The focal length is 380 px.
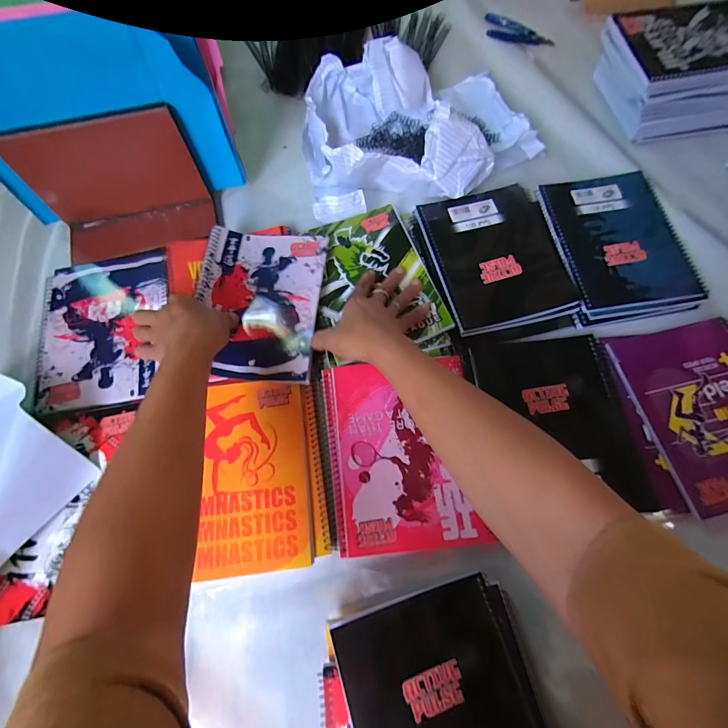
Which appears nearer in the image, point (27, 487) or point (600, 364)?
point (27, 487)

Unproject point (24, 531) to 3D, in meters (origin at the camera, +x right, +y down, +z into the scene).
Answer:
(-0.327, 0.161, 0.369)

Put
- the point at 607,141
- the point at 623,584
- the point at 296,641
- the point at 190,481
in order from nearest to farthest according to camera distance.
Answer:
the point at 623,584 < the point at 190,481 < the point at 296,641 < the point at 607,141

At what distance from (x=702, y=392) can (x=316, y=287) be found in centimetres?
45.0

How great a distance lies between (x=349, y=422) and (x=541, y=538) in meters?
0.226

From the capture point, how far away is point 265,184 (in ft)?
1.870

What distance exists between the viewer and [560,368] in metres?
0.443

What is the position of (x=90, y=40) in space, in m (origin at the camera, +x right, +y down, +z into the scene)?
(-0.264, -0.312, 0.369)

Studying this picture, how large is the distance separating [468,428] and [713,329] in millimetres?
387

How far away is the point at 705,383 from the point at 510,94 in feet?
1.745

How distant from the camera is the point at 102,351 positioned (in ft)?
1.502

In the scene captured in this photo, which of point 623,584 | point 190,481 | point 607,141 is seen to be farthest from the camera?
point 607,141

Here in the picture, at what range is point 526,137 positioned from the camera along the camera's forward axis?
1.711 ft

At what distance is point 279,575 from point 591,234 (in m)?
0.545

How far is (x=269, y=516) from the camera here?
1.271 feet

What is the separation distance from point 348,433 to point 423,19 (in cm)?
74.1

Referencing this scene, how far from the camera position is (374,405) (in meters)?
0.422

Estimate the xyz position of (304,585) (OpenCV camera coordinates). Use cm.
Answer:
(-5.7, 21.6, 37.2)

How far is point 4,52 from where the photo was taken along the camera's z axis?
1.208ft

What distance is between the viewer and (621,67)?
538 millimetres

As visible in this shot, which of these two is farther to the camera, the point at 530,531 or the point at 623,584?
the point at 530,531

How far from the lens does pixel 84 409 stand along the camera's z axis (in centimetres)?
43.2

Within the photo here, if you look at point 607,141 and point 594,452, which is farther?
point 607,141
